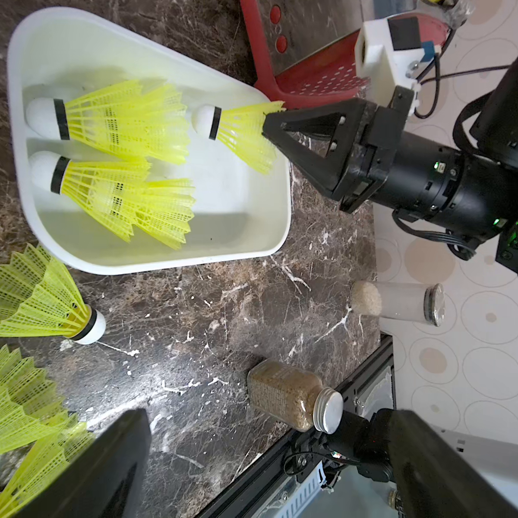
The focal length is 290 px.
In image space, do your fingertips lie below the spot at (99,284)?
Yes.
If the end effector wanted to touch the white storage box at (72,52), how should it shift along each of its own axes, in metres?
The gripper should go 0.138 metres to the left, 0.117 metres up and 0.181 metres forward.
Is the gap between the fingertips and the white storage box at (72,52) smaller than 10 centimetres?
No
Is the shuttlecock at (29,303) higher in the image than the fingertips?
Yes.
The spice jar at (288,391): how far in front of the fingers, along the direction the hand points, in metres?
Roughly 0.168 metres ahead of the tips.
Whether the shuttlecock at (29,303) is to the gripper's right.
No
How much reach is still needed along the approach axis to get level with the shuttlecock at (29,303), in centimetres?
Estimated 8.1 centimetres.
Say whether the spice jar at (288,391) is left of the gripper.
No
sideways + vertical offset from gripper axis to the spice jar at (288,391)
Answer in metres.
The in-plane displacement from the gripper axis to the spice jar at (288,391) amounts to 0.023 metres to the right and 0.188 metres down.
